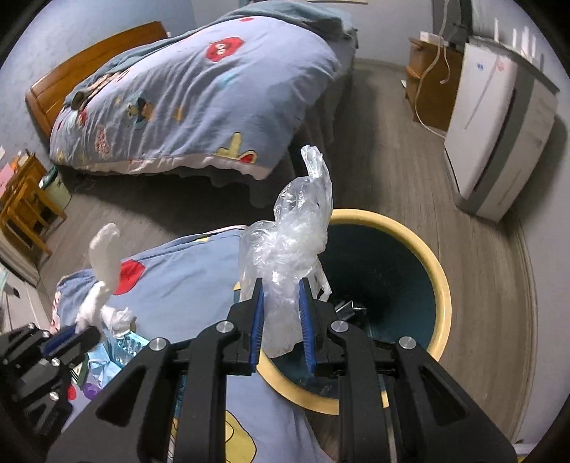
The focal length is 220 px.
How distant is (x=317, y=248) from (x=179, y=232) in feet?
2.13

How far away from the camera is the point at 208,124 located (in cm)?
30.1

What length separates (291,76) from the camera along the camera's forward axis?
9.59 inches

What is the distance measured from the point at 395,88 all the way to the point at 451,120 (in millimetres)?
990

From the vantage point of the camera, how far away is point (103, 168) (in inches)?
27.69

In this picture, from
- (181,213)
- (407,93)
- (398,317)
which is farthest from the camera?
(407,93)

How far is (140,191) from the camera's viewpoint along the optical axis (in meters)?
0.83

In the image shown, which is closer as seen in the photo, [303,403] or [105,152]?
[303,403]

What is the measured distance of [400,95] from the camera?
3.962 feet

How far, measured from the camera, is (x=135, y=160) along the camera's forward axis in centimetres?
54.5

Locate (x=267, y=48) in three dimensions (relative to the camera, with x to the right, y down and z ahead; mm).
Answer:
(-23, -293, 254)

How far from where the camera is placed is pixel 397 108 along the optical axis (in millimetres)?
1058

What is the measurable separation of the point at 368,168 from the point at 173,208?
73.8cm

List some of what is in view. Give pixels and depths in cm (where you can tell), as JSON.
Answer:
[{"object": "blue patterned cloth", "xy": [192, 271], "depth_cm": 30.3}, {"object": "crumpled clear plastic bag", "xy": [290, 246]}]

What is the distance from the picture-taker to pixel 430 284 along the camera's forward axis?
0.768ft

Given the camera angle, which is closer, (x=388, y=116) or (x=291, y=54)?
(x=291, y=54)

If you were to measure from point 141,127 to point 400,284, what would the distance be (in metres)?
0.71

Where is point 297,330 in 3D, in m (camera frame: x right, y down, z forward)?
(0.009, 0.055, 0.115)
